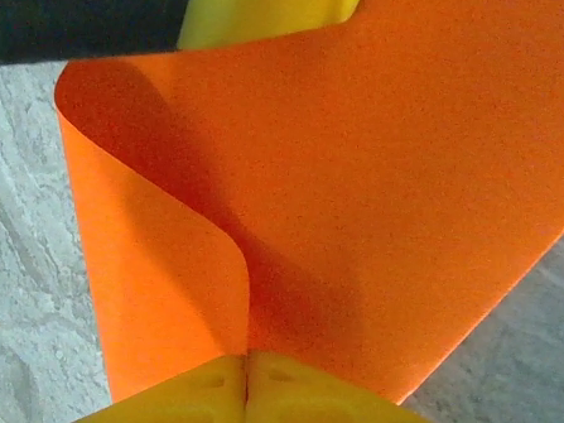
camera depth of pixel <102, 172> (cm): 11
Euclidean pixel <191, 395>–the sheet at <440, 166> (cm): 5
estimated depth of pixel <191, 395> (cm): 7
